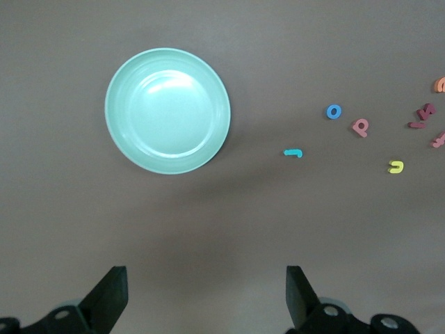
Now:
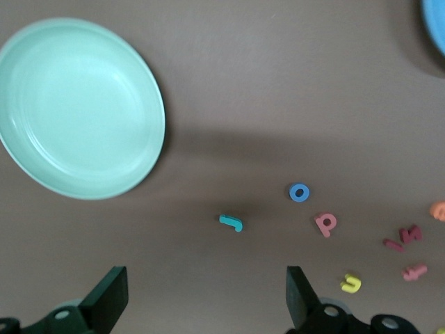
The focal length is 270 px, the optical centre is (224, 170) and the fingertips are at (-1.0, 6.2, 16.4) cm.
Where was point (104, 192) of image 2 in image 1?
[198, 163]
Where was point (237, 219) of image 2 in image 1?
[296, 148]
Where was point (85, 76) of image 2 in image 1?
[162, 87]
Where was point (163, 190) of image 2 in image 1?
[237, 147]
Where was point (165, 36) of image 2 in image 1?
[205, 37]
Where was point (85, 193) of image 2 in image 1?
[186, 168]
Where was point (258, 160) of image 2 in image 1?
[296, 99]
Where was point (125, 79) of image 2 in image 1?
[190, 78]
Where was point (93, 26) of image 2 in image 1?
[161, 48]
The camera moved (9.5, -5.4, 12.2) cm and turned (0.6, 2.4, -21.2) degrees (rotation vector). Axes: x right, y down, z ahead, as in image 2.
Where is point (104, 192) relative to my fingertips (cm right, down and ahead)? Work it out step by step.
In image 1: (198, 163)
Lens distortion: small
With the camera's turn undone = (198, 163) rotated by (-0.6, -2.4, 21.2) degrees = (191, 155)
Parallax in x = 191 - 104 = 87 px
Pixels from centre = 191 - 224 = -33 px
Depth = (focal length × move right - pixels from centre × move ahead) / parallax = (270 × 9.5 - (-33) × 12.2) / 87 = (2565 - (-402.6)) / 87 = 2967.6 / 87 = 34.1 cm
Right of the camera = (x - centre x) × depth / focal length = (104 - 224) × 34.1 / 270 = -15.2 cm
Down from the camera = (y - centre y) × depth / focal length = (192 - 170) × 34.1 / 270 = 2.8 cm
Offset = (right, down, depth) - fingertips = (-15.2, 2.8, 34.1) - (-1.0, 6.2, 16.4) = (-14.2, -3.4, 17.7) cm
Would the fingertips close on that exact spot? no
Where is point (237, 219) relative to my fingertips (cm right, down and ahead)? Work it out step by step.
In image 1: (296, 148)
Lens distortion: small
With the camera's turn undone = (296, 148) rotated by (-0.6, -2.4, 21.2) degrees = (287, 176)
Parallax in x = 287 - 237 = 50 px
Pixels from centre = 287 - 224 = 63 px
Depth = (focal length × move right - pixels from centre × move ahead) / parallax = (270 × 9.5 - 63 × 12.2) / 50 = (2565 - 768.6) / 50 = 1796.4 / 50 = 35.9 cm
Right of the camera = (x - centre x) × depth / focal length = (237 - 224) × 35.9 / 270 = 1.7 cm
Down from the camera = (y - centre y) × depth / focal length = (219 - 170) × 35.9 / 270 = 6.5 cm
Offset = (right, down, depth) - fingertips = (1.7, 6.5, 35.9) - (-1.0, 6.2, 16.4) = (2.7, 0.3, 19.5) cm
Would the fingertips close on that exact spot? no
